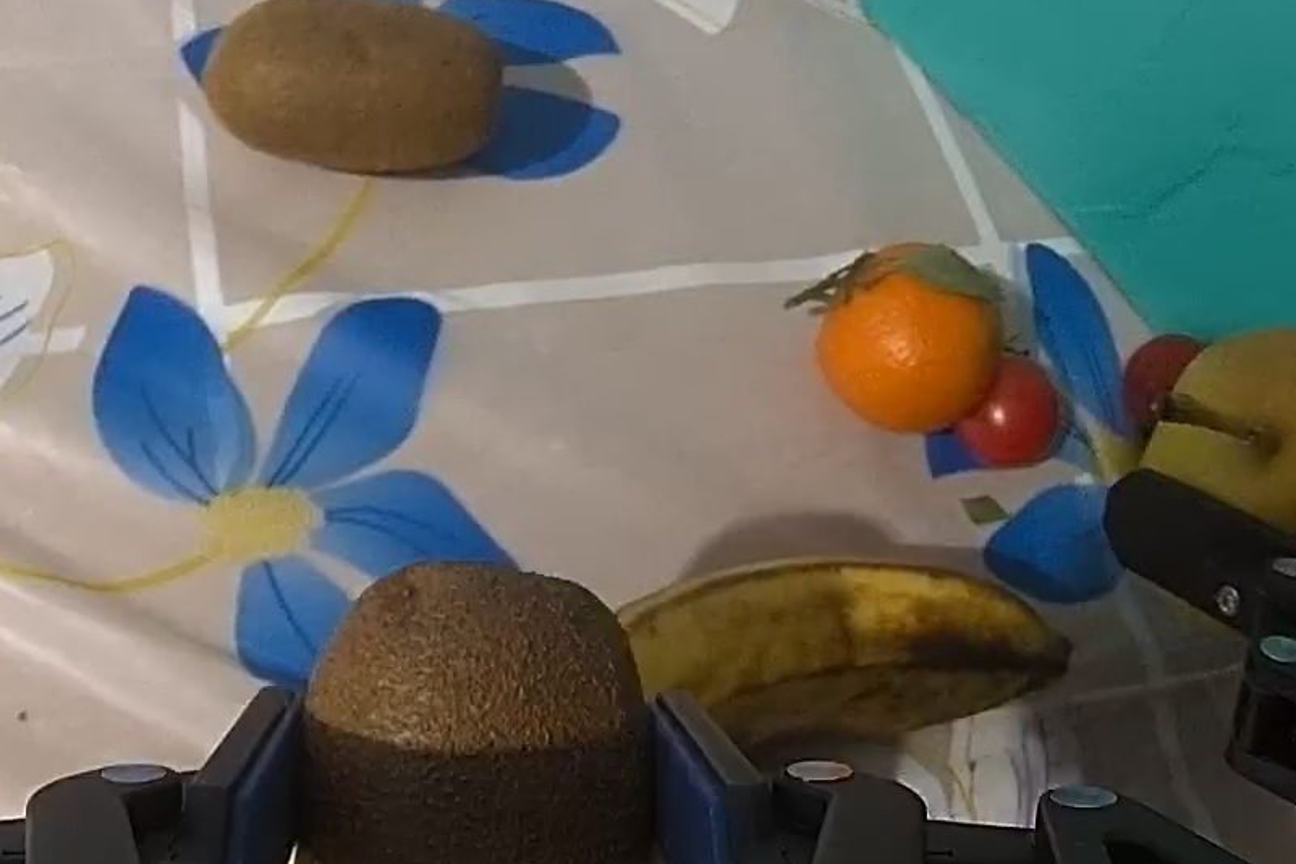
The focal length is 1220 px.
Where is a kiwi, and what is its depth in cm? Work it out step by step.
Location: (371, 86)
Opposite edges: (206, 69), (499, 96)
Size in the image = √((499 − 206)² + (96 − 69)²) = 294 px
Physical size ≈ 6.6 cm
Depth = focal length × physical size / size in the image = 1220 × 6.6 / 294 = 27.4 cm
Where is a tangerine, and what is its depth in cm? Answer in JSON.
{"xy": [911, 334], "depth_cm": 24.2}
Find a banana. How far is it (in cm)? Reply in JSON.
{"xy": [811, 641], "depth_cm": 21.3}
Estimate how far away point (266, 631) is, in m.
0.24
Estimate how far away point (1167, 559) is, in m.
0.19
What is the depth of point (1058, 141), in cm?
28.9
